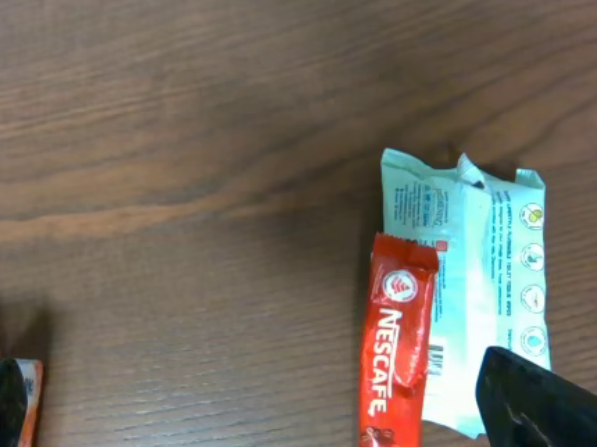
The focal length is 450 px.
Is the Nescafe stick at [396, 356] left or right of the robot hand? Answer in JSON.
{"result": "right"}

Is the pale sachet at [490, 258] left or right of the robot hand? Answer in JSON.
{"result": "right"}

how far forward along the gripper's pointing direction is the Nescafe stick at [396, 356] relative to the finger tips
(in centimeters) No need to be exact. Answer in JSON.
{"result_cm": 9}

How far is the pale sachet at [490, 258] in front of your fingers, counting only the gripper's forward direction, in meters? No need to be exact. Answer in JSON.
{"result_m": 0.11}

